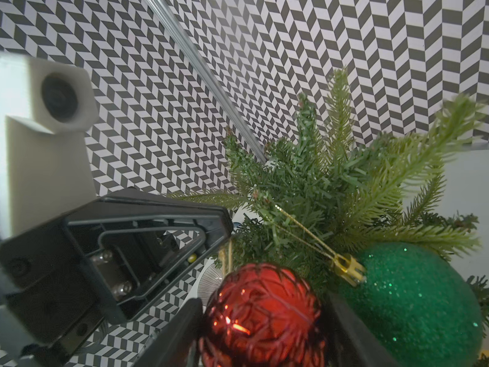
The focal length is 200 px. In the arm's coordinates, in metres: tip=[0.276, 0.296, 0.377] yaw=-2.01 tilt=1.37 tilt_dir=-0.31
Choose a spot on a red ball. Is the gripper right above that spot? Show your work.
Red ball: pixel (263, 317)
Going straight down, the gripper lands at: (255, 307)
Offset right in the picture ≈ 0.015 m
Offset up in the picture ≈ -0.013 m
Picture right, in the arm's axes = (cos(yaw), sin(yaw)) = (cos(-2.01), sin(-2.01)) = (-0.425, -0.905)
Picture up, in the arm's axes = (-sin(yaw), cos(yaw)) = (0.905, -0.425)
Move = offset right × picture right + offset up × picture up = 0.015 × (-0.425, -0.905) + (-0.013) × (0.905, -0.425) = (-0.018, -0.008) m
Goal = tip + move = (0.276, 0.296) + (-0.018, -0.008) = (0.258, 0.288) m
Distance to move = √((-0.018)² + (-0.008)²) = 0.01970 m
Lined up (within 0.02 m)? 0.01970 < 0.02, so yes
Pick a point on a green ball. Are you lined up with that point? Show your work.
Green ball: pixel (412, 305)
Going straight down, the gripper lands at: (255, 307)
Offset right in the picture ≈ 0.062 m
Offset up in the picture ≈ 0.000 m
Picture right, in the arm's axes = (cos(yaw), sin(yaw)) = (cos(-2.01), sin(-2.01)) = (-0.425, -0.905)
Picture up, in the arm's axes = (-sin(yaw), cos(yaw)) = (0.905, -0.425)
Move = offset right × picture right + offset up × picture up = 0.062 × (-0.425, -0.905) + 0.000 × (0.905, -0.425) = (-0.026, -0.056) m
Goal = tip + move = (0.276, 0.296) + (-0.026, -0.056) = (0.250, 0.240) m
Distance to move = √((-0.026)² + (-0.056)²) = 0.062 m
Lined up (within 0.02 m)? 0.062 ≥ 0.02, so no
